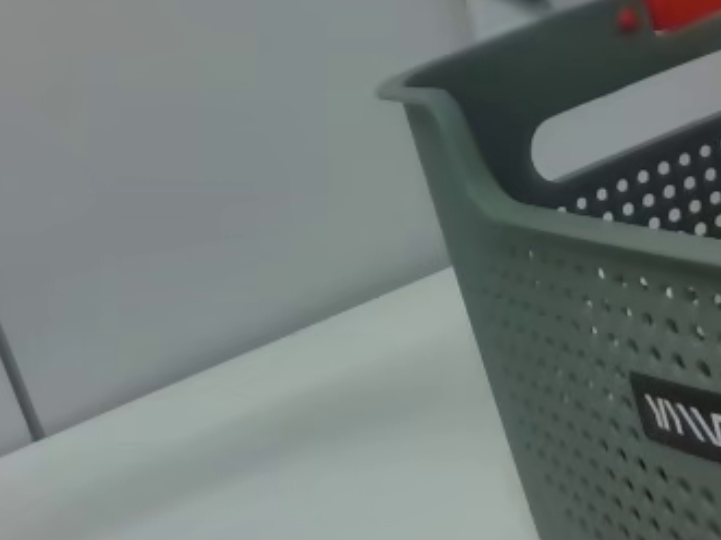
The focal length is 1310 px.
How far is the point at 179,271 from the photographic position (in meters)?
0.870

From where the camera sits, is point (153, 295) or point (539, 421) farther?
point (153, 295)

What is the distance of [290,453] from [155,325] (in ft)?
0.700

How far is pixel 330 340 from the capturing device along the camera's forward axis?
0.848m

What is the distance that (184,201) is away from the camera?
863mm

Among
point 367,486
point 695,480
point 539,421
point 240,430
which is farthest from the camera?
point 240,430

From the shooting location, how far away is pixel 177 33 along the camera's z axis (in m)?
0.840

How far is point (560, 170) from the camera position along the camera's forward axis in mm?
893

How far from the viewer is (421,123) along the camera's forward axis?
1.462ft

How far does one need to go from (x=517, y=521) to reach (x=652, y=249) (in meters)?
0.247

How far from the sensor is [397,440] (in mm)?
670

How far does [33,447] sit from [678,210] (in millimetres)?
447

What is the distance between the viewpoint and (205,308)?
88.2 centimetres

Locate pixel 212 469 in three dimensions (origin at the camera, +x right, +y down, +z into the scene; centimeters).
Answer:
(-8.0, 10.8, 70.5)

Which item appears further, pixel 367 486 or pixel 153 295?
pixel 153 295

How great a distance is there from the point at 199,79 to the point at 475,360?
0.266 m

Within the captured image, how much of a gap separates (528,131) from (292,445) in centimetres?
25.2

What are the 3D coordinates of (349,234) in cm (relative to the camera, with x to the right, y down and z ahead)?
(-0.8, -2.5, 91.0)

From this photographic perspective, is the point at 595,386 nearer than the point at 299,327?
Yes

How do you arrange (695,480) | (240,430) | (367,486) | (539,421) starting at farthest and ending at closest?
(240,430), (367,486), (539,421), (695,480)

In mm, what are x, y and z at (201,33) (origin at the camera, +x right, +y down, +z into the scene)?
(-102, -152, 846)

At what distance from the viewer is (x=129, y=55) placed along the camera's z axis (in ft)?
2.726

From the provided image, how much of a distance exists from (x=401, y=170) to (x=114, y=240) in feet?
0.675
